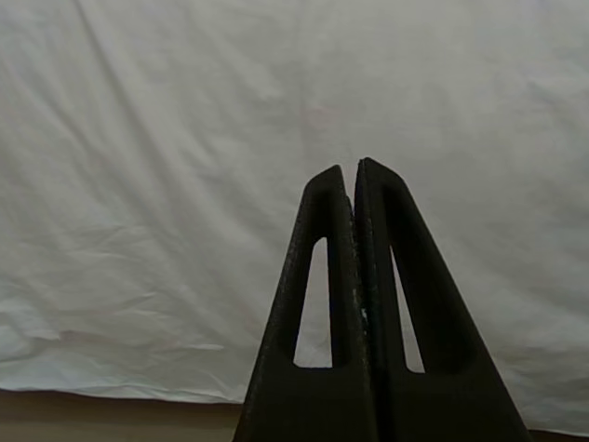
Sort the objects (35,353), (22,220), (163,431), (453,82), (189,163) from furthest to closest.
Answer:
(163,431), (35,353), (22,220), (189,163), (453,82)

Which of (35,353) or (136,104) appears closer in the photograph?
(136,104)

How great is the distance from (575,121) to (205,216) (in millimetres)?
293

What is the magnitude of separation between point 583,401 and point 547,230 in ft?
0.597

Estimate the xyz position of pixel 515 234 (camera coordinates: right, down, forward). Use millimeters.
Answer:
(174, 10, 478)

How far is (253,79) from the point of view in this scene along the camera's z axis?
47.1cm

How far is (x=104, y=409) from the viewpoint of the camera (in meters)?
0.802

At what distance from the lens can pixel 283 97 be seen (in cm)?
47.1

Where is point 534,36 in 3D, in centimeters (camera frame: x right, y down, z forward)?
(17.6, -13.6, 44.2)

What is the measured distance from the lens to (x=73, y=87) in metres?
0.485

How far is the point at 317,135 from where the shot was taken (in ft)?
1.560

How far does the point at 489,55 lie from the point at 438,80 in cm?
4.1

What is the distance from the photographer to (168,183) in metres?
0.494

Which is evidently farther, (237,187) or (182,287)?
(182,287)

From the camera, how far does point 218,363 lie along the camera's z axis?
59.7 cm

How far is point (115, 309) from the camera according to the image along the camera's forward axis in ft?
1.809

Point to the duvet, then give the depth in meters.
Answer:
(297, 83), 0.468 meters

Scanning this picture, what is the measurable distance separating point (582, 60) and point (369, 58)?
0.154 m
